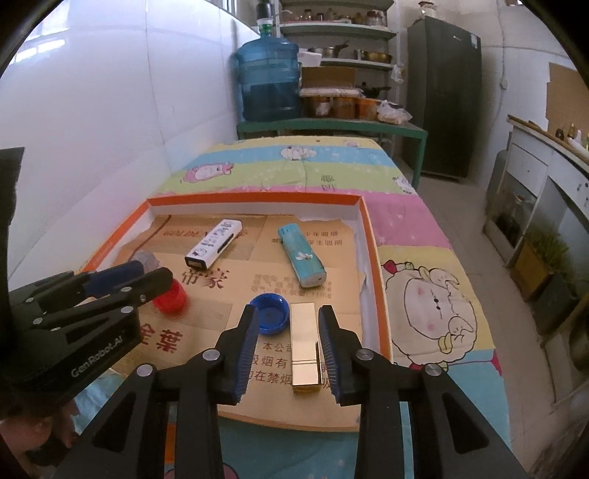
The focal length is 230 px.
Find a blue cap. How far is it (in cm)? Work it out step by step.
Location: (269, 313)
Edges: (265, 293), (279, 334)
Apparent span = √((279 - 265)² + (334 - 293)²) = 43 px
Actual span ≈ 3.2 cm
Distance = focal length × actual span / apparent span = 230 × 3.2 / 43 = 17.1 cm
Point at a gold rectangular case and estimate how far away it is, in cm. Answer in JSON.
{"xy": [304, 346], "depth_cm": 13.2}
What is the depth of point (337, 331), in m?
0.094
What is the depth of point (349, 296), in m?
0.179
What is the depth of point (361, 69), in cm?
149.3
